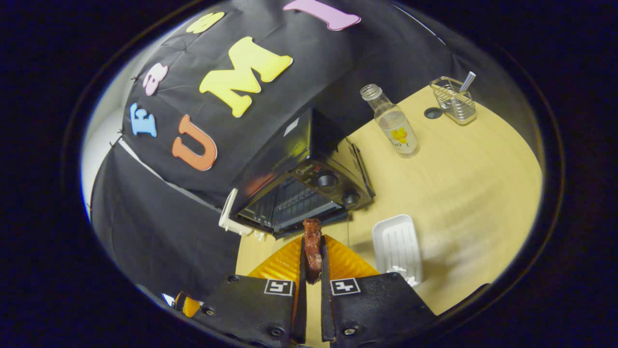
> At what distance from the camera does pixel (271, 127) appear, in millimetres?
The camera is 595 millimetres from pixel (271, 127).
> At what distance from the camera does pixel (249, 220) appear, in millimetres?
The camera is 395 millimetres from pixel (249, 220).
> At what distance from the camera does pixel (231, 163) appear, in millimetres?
The camera is 732 millimetres from pixel (231, 163).
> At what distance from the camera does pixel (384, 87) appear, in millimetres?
The camera is 421 millimetres from pixel (384, 87).
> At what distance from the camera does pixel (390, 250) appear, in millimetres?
The camera is 226 millimetres from pixel (390, 250).
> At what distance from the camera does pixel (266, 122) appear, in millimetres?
The camera is 576 millimetres from pixel (266, 122).
